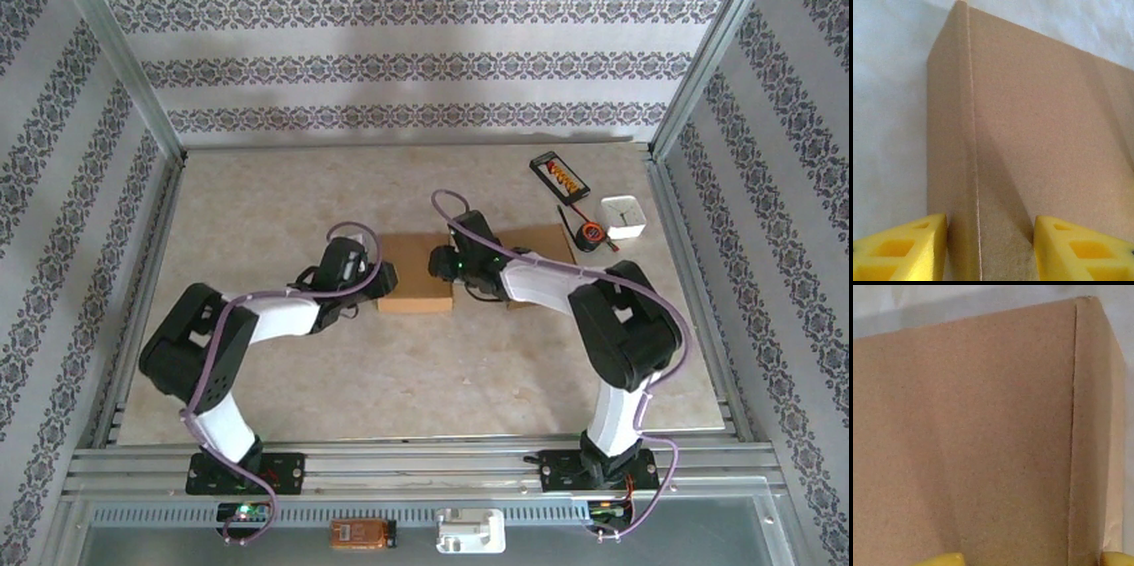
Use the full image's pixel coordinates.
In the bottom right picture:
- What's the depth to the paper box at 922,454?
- The paper box at 922,454 sits about 4.2 inches away.
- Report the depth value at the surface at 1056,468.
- Estimated at 3.4 inches.
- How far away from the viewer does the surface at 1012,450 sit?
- Depth: 3.7 inches.
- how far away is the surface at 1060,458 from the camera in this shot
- Somewhere near 3.4 inches.
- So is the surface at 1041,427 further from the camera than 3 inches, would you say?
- Yes
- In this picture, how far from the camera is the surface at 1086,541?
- The depth is 3.2 inches.
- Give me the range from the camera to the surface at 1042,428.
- Maybe 3.6 inches.
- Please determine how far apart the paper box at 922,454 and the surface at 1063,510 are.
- I'd say 1.8 inches.
